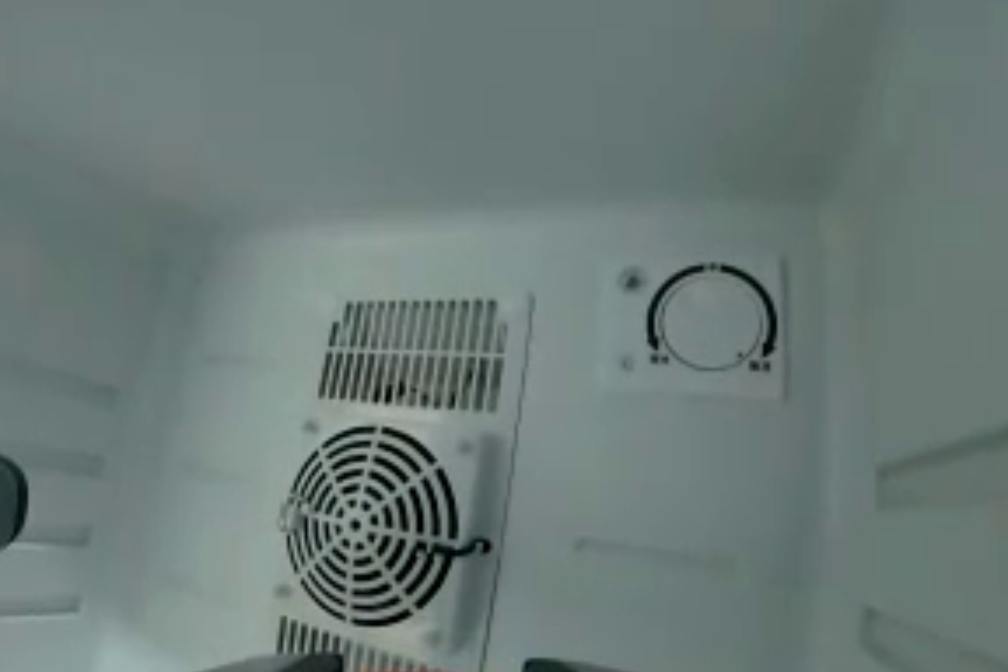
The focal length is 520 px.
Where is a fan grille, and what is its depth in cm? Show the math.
Location: (390, 523)
Endpoints: (329, 440), (417, 615)
Apparent size = √((417 - 329)² + (615 - 440)²) = 196 px
Real size ≈ 8.7 cm
Distance = focal length · real size / apparent size = 520 · 8.7 / 196 = 23.1 cm
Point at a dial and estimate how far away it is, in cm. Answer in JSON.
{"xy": [715, 323], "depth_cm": 18.4}
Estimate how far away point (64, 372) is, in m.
0.260
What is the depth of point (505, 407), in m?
0.213
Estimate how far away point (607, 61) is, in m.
0.132
